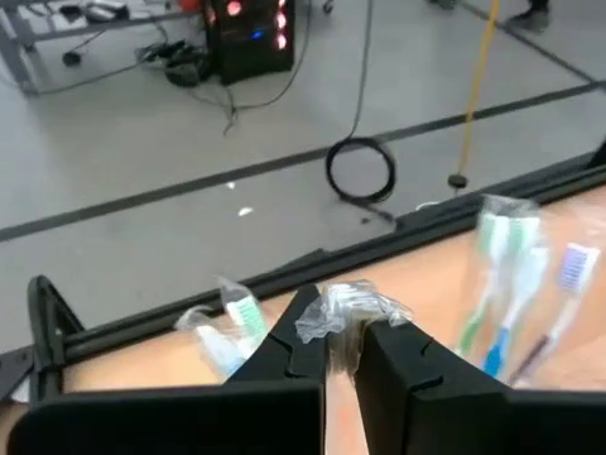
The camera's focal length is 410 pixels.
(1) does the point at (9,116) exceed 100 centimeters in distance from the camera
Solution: yep
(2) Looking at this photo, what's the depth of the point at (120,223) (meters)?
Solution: Depth: 1.624 meters.
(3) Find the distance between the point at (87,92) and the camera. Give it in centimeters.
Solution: Looks like 226.3 centimeters.
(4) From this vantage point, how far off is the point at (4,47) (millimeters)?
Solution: The camera is 2049 millimeters from the point at (4,47).
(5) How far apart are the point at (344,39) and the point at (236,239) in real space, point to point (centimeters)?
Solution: I'd say 181.7 centimeters.
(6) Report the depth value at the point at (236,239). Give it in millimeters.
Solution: The point at (236,239) sits about 1574 millimeters away.
